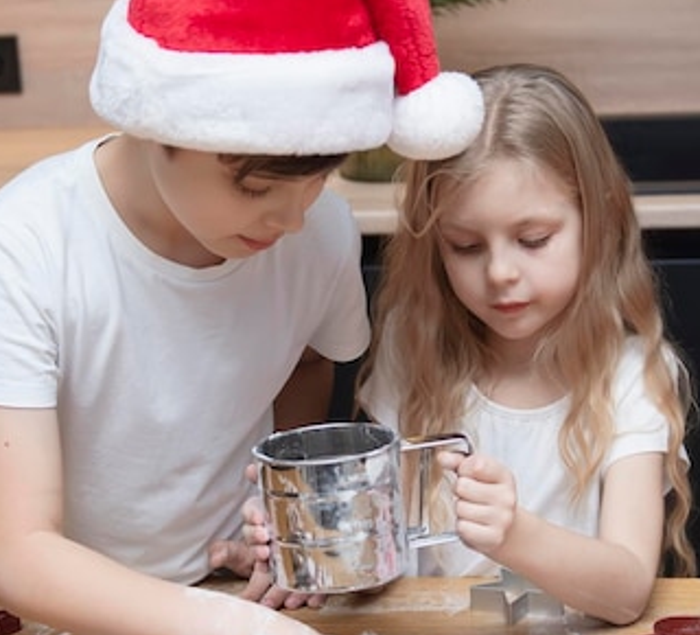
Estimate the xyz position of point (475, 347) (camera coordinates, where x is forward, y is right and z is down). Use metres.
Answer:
(1.56, 0.11, 0.03)

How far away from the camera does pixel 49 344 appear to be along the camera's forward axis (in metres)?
1.30

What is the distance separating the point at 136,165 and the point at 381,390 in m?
0.33

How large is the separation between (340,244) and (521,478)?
0.25 m

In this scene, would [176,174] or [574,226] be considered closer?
[176,174]

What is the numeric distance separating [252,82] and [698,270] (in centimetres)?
105

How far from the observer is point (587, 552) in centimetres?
122

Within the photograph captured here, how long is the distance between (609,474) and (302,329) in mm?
280

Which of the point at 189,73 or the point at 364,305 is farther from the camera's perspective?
the point at 364,305

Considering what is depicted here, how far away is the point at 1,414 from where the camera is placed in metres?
1.25

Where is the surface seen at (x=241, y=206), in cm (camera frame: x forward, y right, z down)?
(117, -7, -7)

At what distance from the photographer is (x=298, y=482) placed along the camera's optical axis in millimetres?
1027

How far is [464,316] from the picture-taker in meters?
1.54

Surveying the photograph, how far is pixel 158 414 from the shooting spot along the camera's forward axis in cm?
142

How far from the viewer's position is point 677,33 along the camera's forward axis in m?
2.49

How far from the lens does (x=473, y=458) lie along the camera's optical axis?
1.18 metres

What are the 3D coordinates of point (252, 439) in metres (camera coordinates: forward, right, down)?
(1.48, -0.08, 0.10)

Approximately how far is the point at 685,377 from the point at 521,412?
0.55 feet

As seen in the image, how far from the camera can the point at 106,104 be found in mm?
1166

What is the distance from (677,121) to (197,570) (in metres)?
1.26
